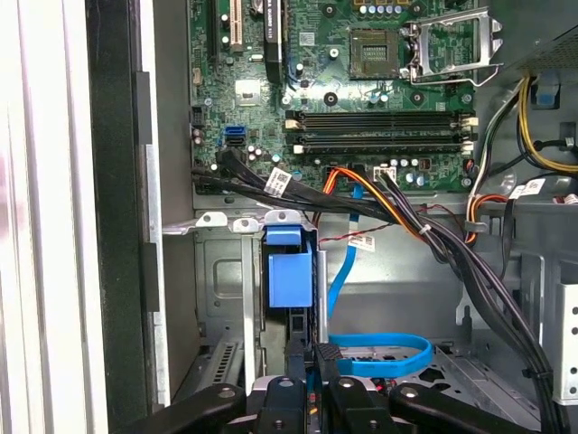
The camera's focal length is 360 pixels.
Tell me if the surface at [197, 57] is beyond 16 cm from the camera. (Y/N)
Y

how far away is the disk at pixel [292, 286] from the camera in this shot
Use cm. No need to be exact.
roughly 18 cm

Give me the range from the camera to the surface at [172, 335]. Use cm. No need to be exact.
roughly 24 cm

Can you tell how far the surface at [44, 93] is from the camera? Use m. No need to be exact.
roughly 0.15 m

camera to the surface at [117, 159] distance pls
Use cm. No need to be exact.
roughly 16 cm

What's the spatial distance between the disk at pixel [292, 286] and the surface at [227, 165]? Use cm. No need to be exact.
roughly 12 cm

